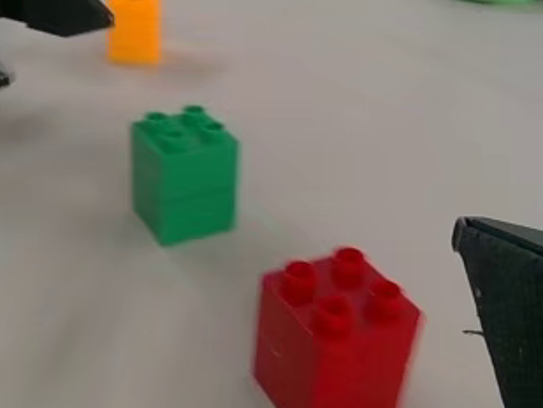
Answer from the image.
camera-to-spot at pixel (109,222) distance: 27.8cm
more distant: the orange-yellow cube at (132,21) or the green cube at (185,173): the orange-yellow cube
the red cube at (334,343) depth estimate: 17.3cm
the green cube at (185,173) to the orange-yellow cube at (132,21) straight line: 19.1cm
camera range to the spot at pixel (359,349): 17.7cm
